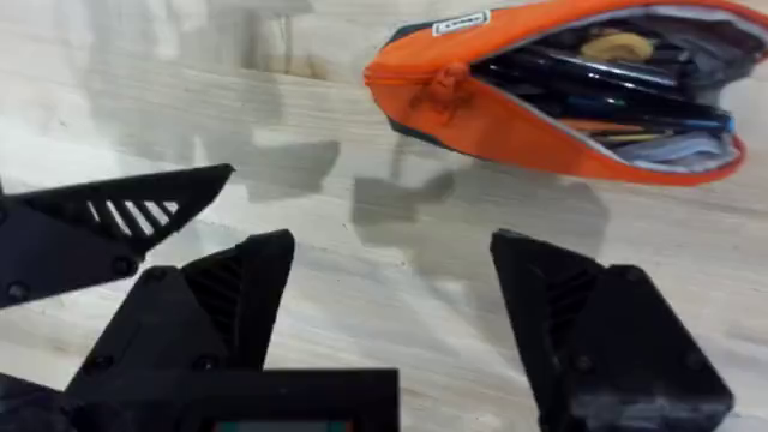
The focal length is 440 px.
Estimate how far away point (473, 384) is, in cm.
37.3
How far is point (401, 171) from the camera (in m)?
0.349
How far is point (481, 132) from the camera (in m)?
0.273
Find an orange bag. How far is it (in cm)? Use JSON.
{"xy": [516, 114], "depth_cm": 24.0}
